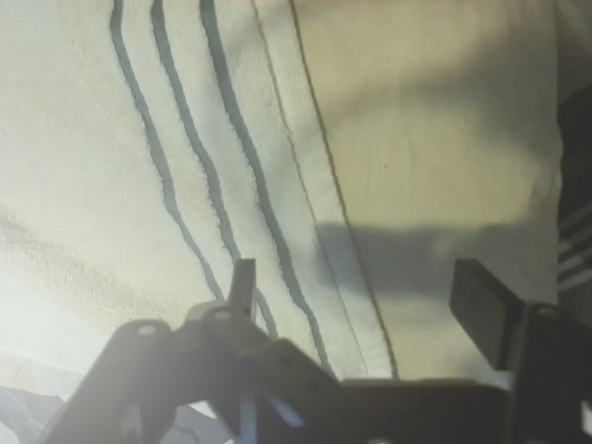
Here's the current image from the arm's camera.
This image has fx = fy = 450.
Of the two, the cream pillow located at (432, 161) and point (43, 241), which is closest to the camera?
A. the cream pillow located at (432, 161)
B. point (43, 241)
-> A
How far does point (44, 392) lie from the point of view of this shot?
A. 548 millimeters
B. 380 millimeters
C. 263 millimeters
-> B
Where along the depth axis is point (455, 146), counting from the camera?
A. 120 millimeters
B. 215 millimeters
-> B
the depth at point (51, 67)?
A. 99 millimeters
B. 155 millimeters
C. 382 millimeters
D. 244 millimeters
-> D
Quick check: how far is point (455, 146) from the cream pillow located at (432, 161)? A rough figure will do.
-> 12 millimeters
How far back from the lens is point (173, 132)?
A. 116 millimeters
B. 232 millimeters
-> B
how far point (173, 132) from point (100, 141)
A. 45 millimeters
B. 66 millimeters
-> A
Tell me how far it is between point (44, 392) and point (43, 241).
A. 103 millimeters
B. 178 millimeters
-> B
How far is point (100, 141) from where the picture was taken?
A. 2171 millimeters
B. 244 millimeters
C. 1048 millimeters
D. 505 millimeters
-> B
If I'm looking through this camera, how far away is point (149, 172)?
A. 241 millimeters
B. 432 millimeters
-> A
